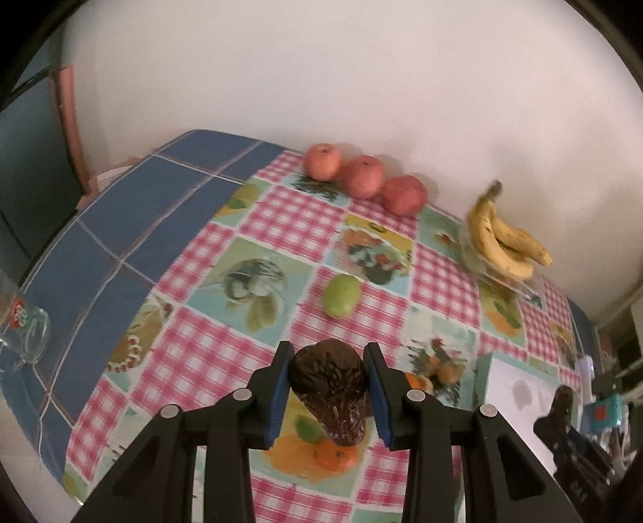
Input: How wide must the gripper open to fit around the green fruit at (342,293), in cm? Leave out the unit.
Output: 3.8
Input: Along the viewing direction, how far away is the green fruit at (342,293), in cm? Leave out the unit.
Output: 25.3
